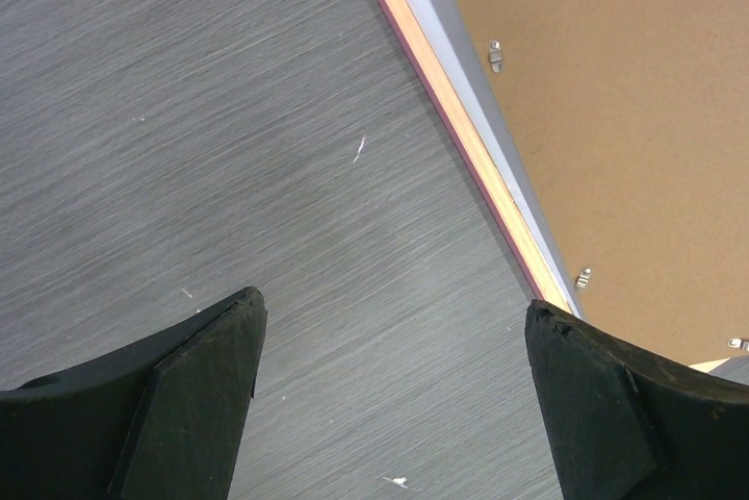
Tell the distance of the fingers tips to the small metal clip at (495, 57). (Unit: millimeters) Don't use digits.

two hundred sixty-seven millimetres

